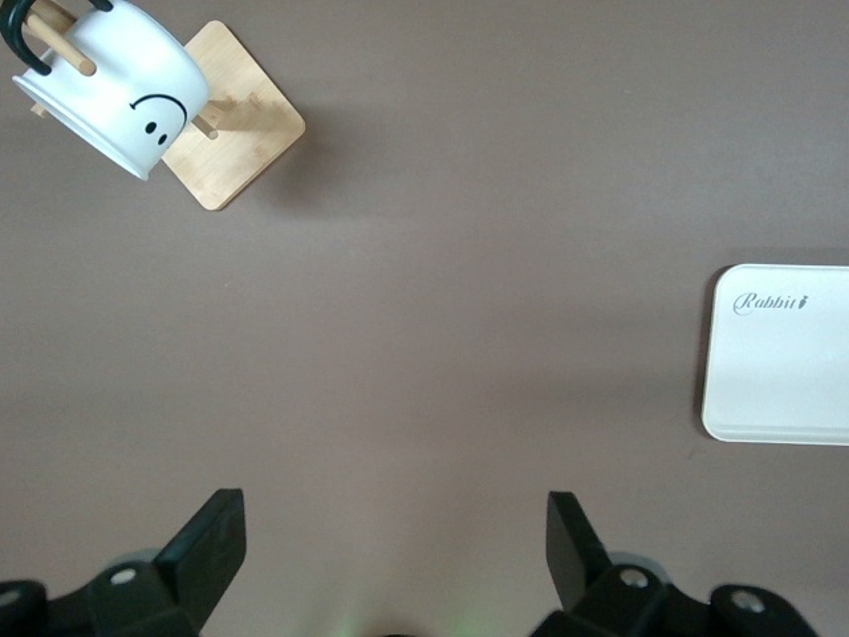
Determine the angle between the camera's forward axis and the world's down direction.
About 8 degrees
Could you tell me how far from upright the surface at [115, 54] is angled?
About 68 degrees
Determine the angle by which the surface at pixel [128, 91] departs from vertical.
About 49 degrees
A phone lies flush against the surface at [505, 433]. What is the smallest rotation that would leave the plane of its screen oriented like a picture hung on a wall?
About 90 degrees
